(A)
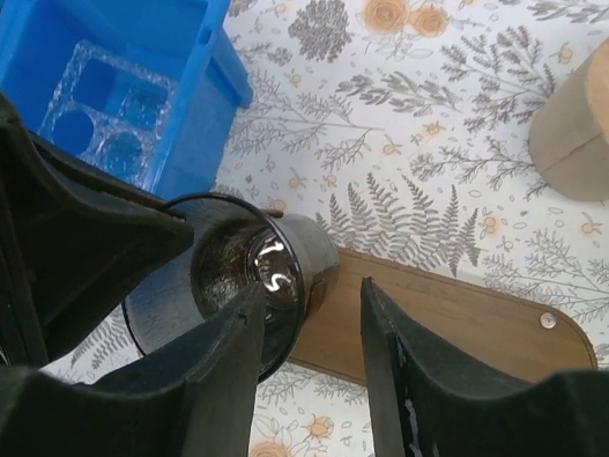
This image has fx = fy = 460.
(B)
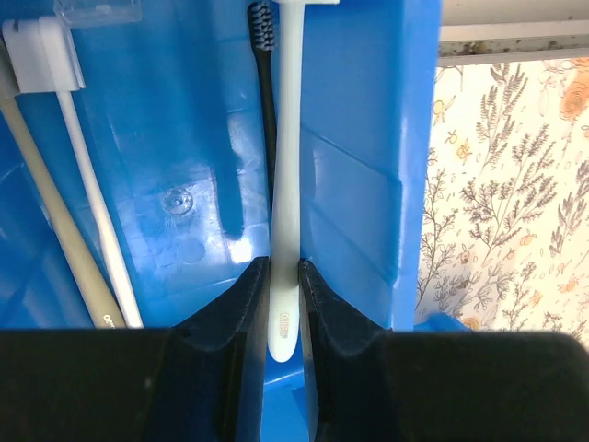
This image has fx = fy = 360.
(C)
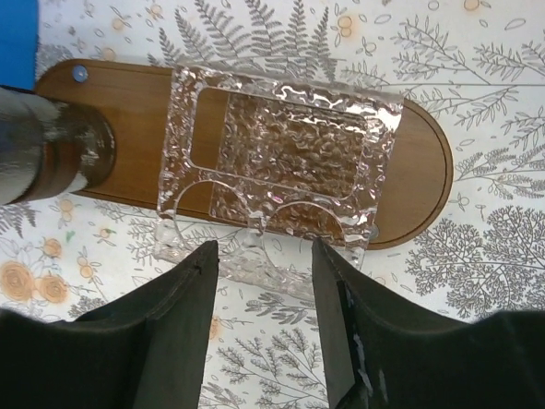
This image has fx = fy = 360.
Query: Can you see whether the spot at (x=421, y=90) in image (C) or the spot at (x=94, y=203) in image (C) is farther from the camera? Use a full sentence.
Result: Of the spot at (x=421, y=90) in image (C) and the spot at (x=94, y=203) in image (C), the one sitting further away is the spot at (x=94, y=203) in image (C).
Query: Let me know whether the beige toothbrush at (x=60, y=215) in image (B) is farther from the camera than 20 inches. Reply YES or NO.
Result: NO
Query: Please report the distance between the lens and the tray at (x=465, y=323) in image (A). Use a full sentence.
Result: The range from the camera to the tray at (x=465, y=323) in image (A) is 13.6 inches.
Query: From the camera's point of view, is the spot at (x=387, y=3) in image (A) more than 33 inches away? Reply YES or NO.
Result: NO
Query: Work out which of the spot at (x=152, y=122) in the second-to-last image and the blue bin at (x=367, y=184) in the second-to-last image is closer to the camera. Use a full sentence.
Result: Looking at the spot at (x=152, y=122) in the second-to-last image and the blue bin at (x=367, y=184) in the second-to-last image, the camera sits closer to the blue bin at (x=367, y=184) in the second-to-last image.
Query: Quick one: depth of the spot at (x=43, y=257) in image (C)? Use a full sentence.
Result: Looking through the camera, the spot at (x=43, y=257) in image (C) is about 12.8 inches away.
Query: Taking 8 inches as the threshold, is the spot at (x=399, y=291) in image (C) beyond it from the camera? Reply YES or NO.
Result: YES
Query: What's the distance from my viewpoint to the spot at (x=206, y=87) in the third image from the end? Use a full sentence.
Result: The estimated depth of the spot at (x=206, y=87) in the third image from the end from the camera is 13.4 inches.
